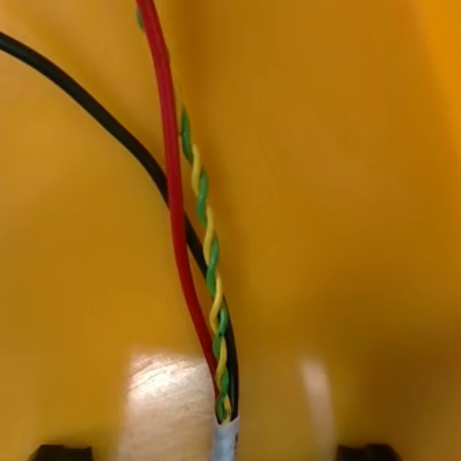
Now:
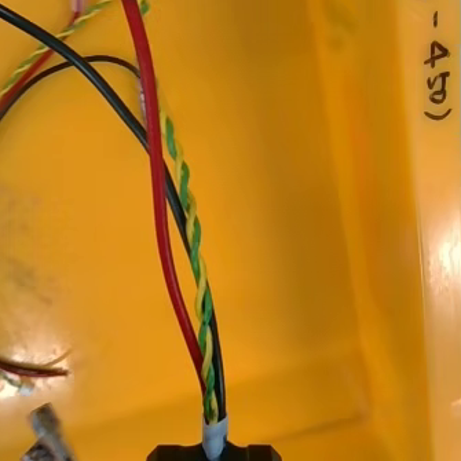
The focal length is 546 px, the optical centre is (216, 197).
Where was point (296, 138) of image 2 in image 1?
[329, 65]
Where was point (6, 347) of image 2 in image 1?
out of view
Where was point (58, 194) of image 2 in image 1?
out of view
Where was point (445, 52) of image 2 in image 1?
out of view
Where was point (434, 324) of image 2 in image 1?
out of view
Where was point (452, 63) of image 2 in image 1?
out of view
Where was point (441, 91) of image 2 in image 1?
out of view
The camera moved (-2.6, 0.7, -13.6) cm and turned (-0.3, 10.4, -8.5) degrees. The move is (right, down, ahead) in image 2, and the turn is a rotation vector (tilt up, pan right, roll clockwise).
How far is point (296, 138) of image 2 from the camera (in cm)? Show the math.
Same point in image 1: (329, 65)
Lens distortion: small
Corrected for the turn = (329, 65) rotated by (0.3, -10.4, 8.5) degrees = (247, 76)
Shift in y = 76 - 138 = -62 px
Pixels from centre = 76 - 197 = -121 px
Depth = (focal length * move down - pixels from centre * move ahead) / shift = (546 * 0.7 - (-121) * (-13.6)) / (-62) = (382.2 - 1645.6) / (-62) = -1263.4 / (-62) = 20.4 cm
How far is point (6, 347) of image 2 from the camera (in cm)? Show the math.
Same point in image 1: out of view, so can't triangulate
Estimated depth ≈ 22.9 cm
